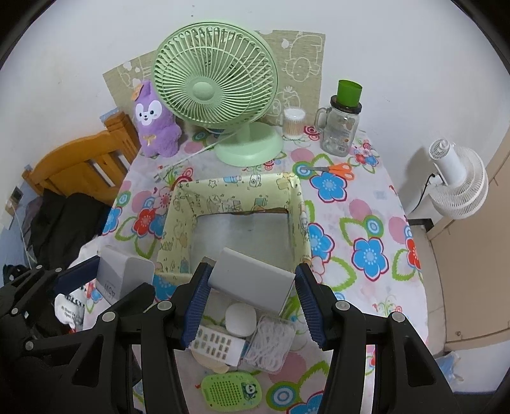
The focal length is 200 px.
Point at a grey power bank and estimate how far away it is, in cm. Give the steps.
Pixel: (252, 282)
Opposite edges: (243, 301), (259, 260)
Size in pixels = √((259 - 243)² + (301 - 260)²) = 44 px
True size ≈ 2.4 cm
Depth = focal length · true size / size in pixels = 200 · 2.4 / 44 = 10.9 cm
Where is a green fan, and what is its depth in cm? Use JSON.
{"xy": [214, 89], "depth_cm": 24.4}
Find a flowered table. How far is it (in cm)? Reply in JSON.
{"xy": [376, 223], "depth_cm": 34.1}
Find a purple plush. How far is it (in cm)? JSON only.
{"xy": [156, 124], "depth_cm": 41.3}
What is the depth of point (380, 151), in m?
0.578
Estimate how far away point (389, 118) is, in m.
0.458
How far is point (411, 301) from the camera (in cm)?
25.0
